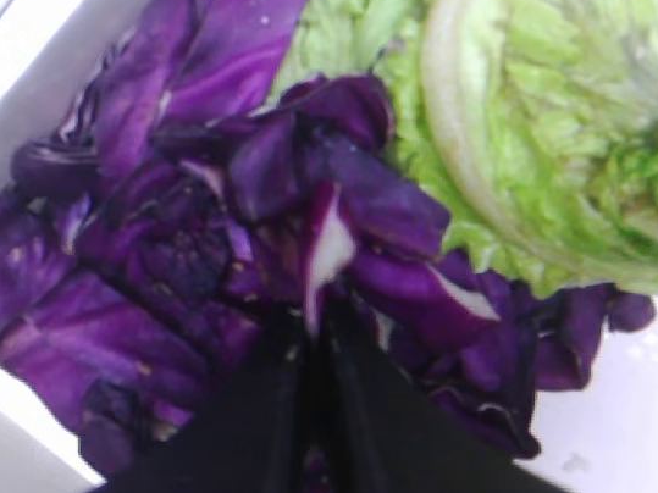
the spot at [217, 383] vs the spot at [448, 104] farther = the spot at [217, 383]
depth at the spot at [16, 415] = 14.9 centimetres
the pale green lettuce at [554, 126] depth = 11.8 centimetres
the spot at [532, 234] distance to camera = 11.4 centimetres
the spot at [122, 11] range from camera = 10.8 centimetres
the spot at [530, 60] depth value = 11.0 centimetres
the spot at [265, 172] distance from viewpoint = 10.5 centimetres
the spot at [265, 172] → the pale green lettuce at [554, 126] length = 5.8 centimetres
